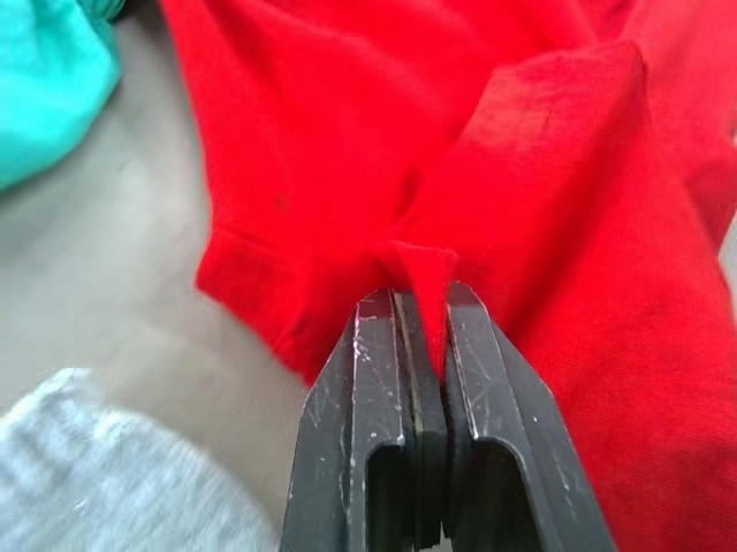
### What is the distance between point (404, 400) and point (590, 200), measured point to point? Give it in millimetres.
77 mm.

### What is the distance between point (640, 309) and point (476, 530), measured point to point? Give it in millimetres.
62 mm.

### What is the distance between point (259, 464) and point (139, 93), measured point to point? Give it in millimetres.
108 mm.

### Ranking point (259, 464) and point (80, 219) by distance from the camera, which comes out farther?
Point (80, 219).

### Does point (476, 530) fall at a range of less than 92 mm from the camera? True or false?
True.

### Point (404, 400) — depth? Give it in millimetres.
61 mm.

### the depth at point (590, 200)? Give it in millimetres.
109 mm.

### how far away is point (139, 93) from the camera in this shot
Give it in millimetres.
129 mm.

